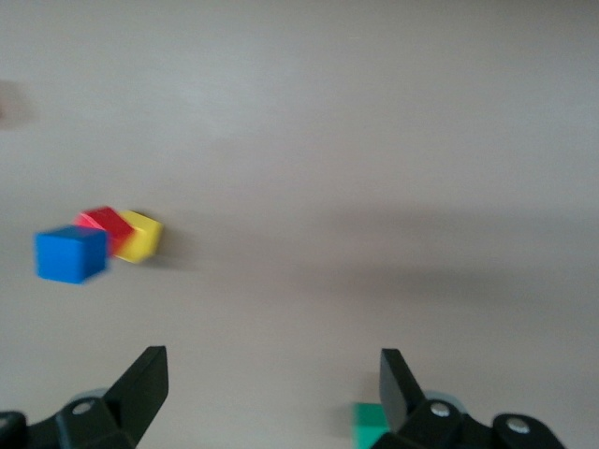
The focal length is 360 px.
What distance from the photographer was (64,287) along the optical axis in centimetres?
54.7

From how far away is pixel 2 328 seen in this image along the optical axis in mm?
574

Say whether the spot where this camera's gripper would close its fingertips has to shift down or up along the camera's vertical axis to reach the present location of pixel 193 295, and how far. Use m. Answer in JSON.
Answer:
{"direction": "down", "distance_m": 0.041}

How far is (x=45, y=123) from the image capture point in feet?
1.61

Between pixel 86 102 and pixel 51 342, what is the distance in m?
0.38

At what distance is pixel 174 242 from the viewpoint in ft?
1.68

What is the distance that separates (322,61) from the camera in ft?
1.45

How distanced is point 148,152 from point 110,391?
427 millimetres

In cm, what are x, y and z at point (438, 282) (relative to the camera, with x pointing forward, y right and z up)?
(48.9, 18.5, -7.6)

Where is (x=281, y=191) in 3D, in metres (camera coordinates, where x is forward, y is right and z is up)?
(0.482, -0.027, 0.046)

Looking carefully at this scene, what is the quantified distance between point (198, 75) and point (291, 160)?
159 mm

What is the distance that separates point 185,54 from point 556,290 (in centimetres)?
57.1

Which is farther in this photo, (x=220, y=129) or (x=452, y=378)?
(x=452, y=378)

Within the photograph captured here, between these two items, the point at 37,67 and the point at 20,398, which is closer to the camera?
the point at 37,67

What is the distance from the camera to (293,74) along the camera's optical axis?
448 millimetres

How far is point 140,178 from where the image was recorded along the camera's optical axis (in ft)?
1.63

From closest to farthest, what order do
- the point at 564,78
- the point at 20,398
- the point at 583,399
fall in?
the point at 564,78 < the point at 583,399 < the point at 20,398

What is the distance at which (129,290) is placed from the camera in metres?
0.54

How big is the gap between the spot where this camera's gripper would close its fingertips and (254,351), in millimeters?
401

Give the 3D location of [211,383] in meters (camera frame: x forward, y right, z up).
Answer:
(0.560, -0.140, -0.246)

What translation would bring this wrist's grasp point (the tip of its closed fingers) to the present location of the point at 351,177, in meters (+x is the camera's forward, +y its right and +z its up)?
(0.305, 0.075, 0.123)

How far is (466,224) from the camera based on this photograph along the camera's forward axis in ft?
1.53

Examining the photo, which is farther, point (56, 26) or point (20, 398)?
point (20, 398)

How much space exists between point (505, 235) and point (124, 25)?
55.7 centimetres

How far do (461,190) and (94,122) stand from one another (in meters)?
0.49

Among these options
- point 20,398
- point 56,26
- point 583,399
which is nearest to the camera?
point 56,26

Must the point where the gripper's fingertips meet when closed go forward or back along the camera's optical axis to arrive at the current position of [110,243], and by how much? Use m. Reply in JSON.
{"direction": "forward", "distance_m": 0.250}
